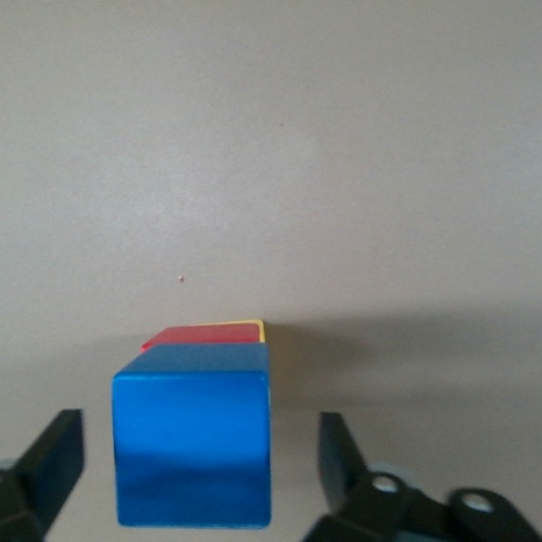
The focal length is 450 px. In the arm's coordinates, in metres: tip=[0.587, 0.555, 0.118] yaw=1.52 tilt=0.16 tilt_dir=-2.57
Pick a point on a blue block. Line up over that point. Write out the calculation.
Blue block: pixel (190, 403)
Where the gripper would land: (205, 428)
Error right in the picture ≈ -0.001 m
Error up in the picture ≈ 0.017 m
Picture right, in the arm's axes = (cos(yaw), sin(yaw)) = (cos(1.52), sin(1.52)) = (0.051, 0.999)
Picture up, in the arm's axes = (-sin(yaw), cos(yaw)) = (-0.999, 0.051)
Move = error right · picture right + error up · picture up = -0.001 · (0.051, 0.999) + 0.017 · (-0.999, 0.051) = (-0.017, 0.000) m
Target = tip + move = (0.587, 0.555) + (-0.017, 0.000) = (0.570, 0.555) m
Length of the move = √((-0.017)² + 0.000²) = 0.017 m
Lined up before the move (within 0.02 m)? 0.017 < 0.02, so yes
